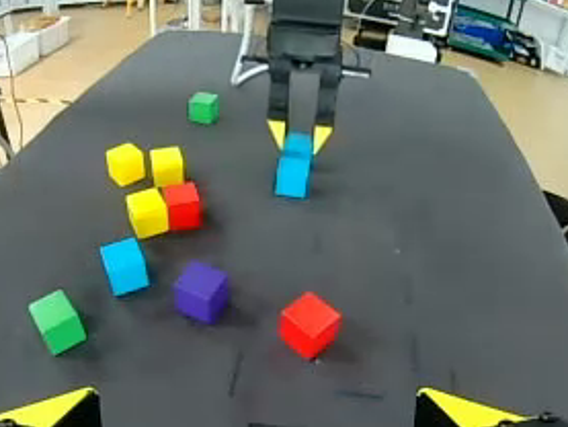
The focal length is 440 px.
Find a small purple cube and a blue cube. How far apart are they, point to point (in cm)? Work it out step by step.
Small purple cube: at (204, 288), depth: about 30.5 cm
Blue cube: at (126, 263), depth: about 31.8 cm
Offset across the image: about 6.5 cm
Depth offset = 31.8 - 30.5 = 1.3 cm
Distance = sqrt(offset across the image^2 + depth offset^2) = sqrt(6.5^2 + 1.3^2) = 6.6 cm
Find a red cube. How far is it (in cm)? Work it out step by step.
Position in the image: (308, 325)
Edges: (289, 345), (328, 306)
Span in pixels = sqrt((328 - 289)^2 + (345 - 306)^2) = 55 px
Actual span: about 3.9 cm
Depth = focal length * actual span / span in pixels = 440 * 3.9 / 55 = 31.2 cm
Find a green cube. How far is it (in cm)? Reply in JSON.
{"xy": [52, 311], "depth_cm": 27.5}
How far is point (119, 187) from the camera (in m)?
0.43
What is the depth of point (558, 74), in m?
3.57
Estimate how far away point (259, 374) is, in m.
0.29
